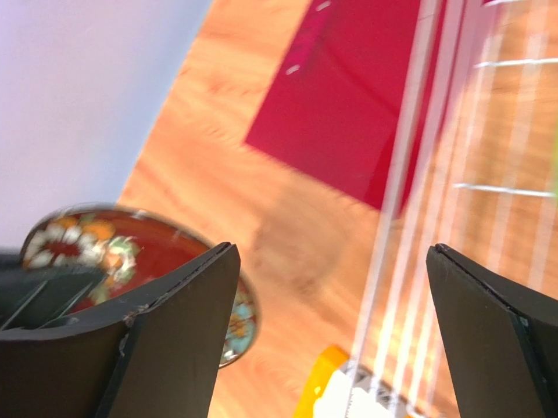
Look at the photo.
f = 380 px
distance, fingertips to the dark red patterned plate seen at column 118, row 238: 0.163 m
